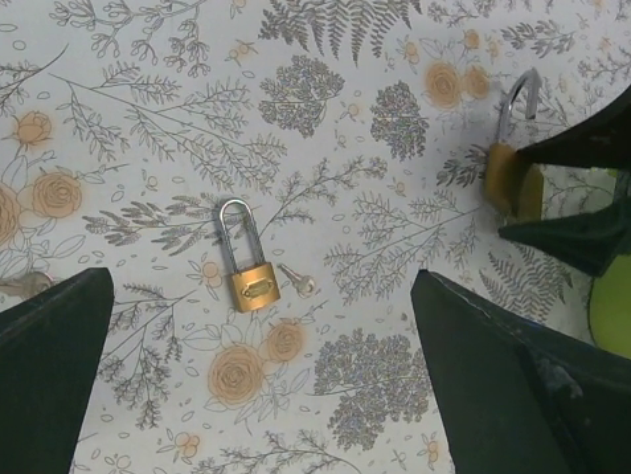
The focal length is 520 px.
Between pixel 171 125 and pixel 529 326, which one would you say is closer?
pixel 529 326

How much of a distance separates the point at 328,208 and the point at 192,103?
12.2 cm

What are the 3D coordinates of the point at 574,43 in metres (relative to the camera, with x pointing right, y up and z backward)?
(0.260, 0.196, -0.538)

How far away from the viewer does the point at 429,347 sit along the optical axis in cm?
14.2

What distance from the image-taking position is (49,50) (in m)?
0.283

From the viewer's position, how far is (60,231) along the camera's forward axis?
0.285 meters

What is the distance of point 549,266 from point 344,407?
25.3 centimetres

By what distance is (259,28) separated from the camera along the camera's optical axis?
35.4cm

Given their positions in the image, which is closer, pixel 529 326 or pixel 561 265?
pixel 529 326

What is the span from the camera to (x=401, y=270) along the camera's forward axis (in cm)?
41.6

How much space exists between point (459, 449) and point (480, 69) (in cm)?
41.3

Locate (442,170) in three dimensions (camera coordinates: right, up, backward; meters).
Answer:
(0.104, 0.056, -0.440)

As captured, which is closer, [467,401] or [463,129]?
[467,401]

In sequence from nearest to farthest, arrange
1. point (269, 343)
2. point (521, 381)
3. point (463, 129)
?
point (521, 381), point (269, 343), point (463, 129)

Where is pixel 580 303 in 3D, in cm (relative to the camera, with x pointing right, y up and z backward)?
(25.8, -6.5, -53.3)

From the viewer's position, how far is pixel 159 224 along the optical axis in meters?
0.316

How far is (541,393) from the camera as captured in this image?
0.086 m

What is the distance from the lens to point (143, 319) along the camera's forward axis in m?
0.310

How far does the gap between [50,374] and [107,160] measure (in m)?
0.219

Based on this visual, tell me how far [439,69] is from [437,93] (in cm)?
2.1

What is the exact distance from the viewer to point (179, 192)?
32.3 centimetres

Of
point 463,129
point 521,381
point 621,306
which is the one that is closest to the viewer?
point 521,381

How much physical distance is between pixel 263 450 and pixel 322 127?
22.9cm
